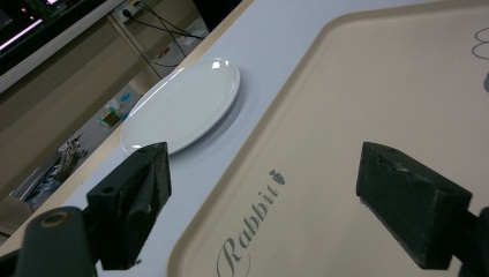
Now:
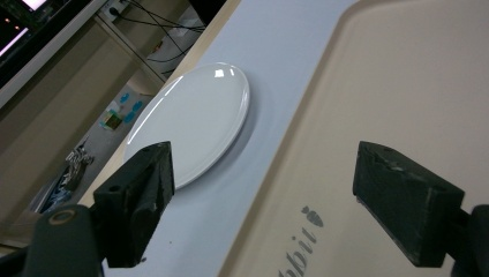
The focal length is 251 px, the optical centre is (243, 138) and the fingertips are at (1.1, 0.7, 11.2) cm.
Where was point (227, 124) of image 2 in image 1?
[216, 107]
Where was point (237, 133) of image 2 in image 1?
[223, 114]
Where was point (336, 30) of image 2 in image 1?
[318, 38]
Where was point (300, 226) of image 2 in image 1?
[266, 184]
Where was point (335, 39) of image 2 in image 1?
[316, 45]
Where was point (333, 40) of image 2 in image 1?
[315, 46]
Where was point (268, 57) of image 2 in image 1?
[260, 56]
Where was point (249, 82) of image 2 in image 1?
[241, 75]
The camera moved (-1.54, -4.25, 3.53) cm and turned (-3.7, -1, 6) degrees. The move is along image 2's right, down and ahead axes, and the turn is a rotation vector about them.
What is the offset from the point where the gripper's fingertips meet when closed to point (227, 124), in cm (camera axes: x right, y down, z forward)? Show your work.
In image 1: (216, 107)
Lens distortion: small
Without the rotation = (216, 107) rotated by (3.7, 1, -6) degrees = (216, 93)
Shift in y = 93 − 124 = -31 px
Pixels from centre = 93 − 138 = -45 px
Depth = (focal length × move down − pixels from centre × move ahead) ÷ shift = (251 × (-4.25) − (-45) × 3.53) ÷ (-31) = (-1066.75 − (-158.85)) ÷ (-31) = -907.9 ÷ (-31) = 29.3 cm
Right of the camera = (x − centre x) × depth ÷ focal length = (227 − 243) × 29.3 ÷ 251 = -1.9 cm
Down from the camera = (y − centre y) × depth ÷ focal length = (124 − 138) × 29.3 ÷ 251 = -1.6 cm
From the fingertips = (right, down, depth) − fingertips = (-1.9, -1.6, 29.3) − (1.1, 0.7, 11.2) = (-3.0, -2.3, 18.1) cm
Between the fingers? no
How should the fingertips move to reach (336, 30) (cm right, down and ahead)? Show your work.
In image 1: (318, 38)
Lens distortion: small
Without the rotation = (318, 38) rotated by (3.7, 1, -6) degrees = (313, 10)
Shift in x = 313 − 336 = -23 px
Pixels from centre = 313 − 243 = 70 px
Depth = (focal length × move right − pixels from centre × move ahead) ÷ shift = (251 × (-1.54) − 70 × 3.53) ÷ (-23) = (-386.54 − 247.1) ÷ (-23) = -633.64 ÷ (-23) = 27.5 cm
Right of the camera = (x − centre x) × depth ÷ focal length = (336 − 243) × 27.5 ÷ 251 = 10.2 cm
Down from the camera = (y − centre y) × depth ÷ focal length = (30 − 138) × 27.5 ÷ 251 = -11.8 cm
From the fingertips = (right, down, depth) − fingertips = (10.2, -11.8, 27.5) − (1.1, 0.7, 11.2) = (9.1, -12.5, 16.3) cm
Between the fingers? no
